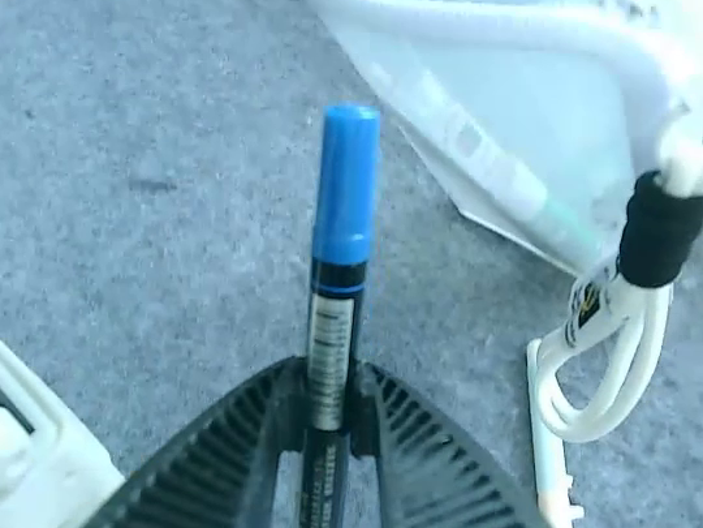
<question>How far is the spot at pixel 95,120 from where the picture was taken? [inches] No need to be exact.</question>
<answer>16 inches.</answer>
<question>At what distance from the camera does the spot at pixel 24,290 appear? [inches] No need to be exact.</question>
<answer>12 inches.</answer>
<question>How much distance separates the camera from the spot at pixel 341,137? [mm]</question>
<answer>101 millimeters.</answer>
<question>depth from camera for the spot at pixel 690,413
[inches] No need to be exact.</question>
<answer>10 inches.</answer>
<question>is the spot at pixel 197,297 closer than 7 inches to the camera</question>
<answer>Nope.</answer>
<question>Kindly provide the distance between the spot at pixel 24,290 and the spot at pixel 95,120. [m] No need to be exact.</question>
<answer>0.14 meters.</answer>
